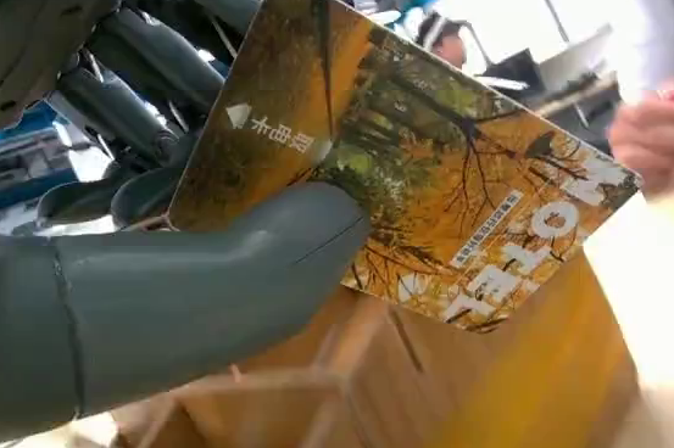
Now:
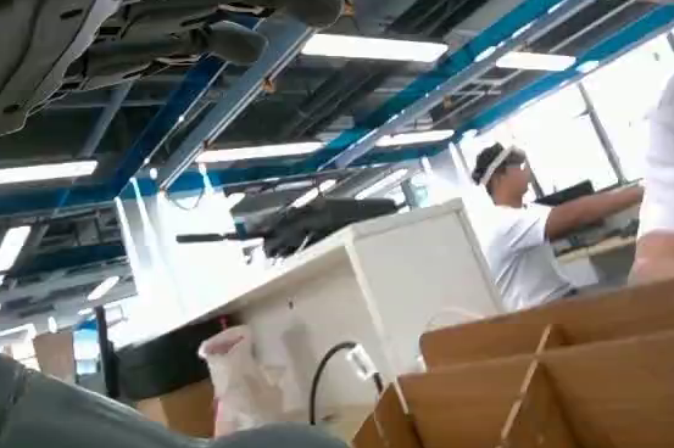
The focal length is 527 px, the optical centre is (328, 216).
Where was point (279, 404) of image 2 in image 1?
hidden
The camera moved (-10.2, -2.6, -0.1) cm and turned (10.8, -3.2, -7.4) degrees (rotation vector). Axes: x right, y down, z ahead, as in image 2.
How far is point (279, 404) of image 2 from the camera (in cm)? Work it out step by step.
Same point in image 1: hidden, so can't triangulate
Depth ≈ 93.1 cm
